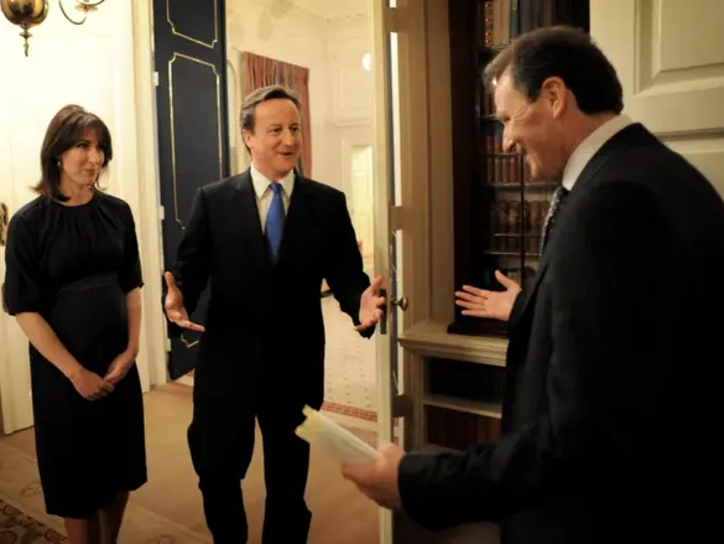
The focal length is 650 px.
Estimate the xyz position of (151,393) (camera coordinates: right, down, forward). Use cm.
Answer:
(-136, 79, 424)

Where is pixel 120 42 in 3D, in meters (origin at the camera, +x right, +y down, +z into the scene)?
(-1.48, -1.40, 4.00)

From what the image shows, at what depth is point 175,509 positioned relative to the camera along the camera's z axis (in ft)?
8.95

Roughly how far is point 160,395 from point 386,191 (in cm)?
276

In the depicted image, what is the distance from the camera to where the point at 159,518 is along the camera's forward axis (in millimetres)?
2649

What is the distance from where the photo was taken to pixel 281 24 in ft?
23.3

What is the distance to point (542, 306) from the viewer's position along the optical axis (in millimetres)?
908

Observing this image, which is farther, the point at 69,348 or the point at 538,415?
the point at 69,348

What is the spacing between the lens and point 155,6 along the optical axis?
13.6 ft

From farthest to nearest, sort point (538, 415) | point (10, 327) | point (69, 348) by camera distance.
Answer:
point (10, 327)
point (69, 348)
point (538, 415)

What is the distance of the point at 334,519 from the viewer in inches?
103

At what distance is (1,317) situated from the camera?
3.53 meters

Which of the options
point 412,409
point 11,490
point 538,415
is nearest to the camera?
point 538,415

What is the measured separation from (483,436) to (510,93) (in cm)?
159

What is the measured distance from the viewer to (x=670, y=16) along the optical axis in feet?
5.30

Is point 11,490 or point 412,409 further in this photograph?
point 11,490

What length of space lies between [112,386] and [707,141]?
5.88 feet

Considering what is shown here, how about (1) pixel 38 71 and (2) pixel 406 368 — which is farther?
(1) pixel 38 71

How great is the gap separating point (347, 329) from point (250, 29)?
3.18 meters

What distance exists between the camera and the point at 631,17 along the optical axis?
1.67 metres

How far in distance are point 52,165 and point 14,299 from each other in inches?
16.2

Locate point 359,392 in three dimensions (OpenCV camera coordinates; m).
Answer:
(-0.02, 0.79, 4.27)

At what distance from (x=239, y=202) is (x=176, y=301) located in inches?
14.0
